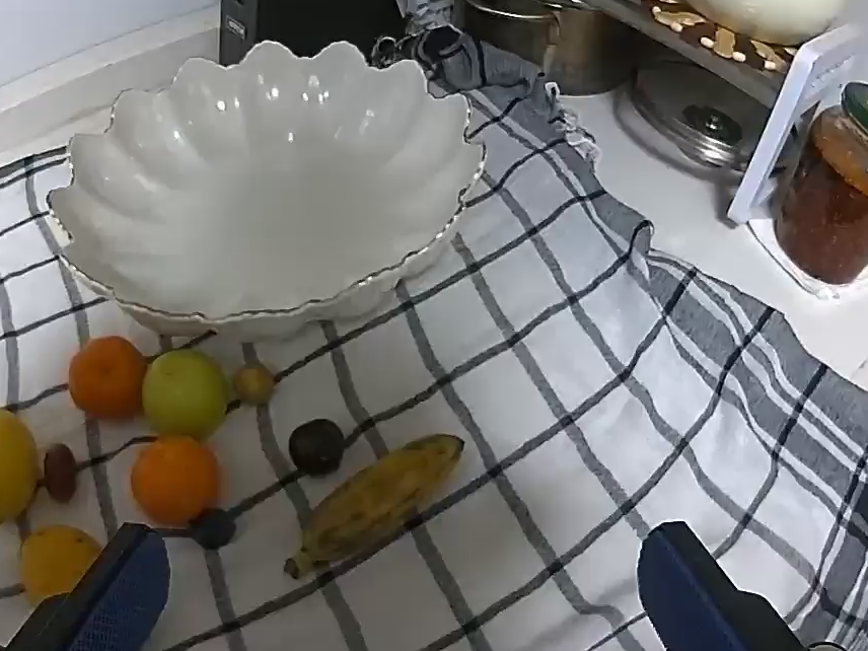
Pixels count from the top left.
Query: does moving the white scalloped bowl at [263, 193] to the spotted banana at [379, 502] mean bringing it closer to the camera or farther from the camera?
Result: closer
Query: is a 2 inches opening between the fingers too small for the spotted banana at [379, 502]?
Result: no
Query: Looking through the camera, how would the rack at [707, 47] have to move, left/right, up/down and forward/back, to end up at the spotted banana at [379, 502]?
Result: 9.2 inches left, then 11.6 inches down, then 3.4 inches back
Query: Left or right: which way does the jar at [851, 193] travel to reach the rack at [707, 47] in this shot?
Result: left
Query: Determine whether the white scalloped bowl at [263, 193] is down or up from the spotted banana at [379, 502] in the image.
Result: up
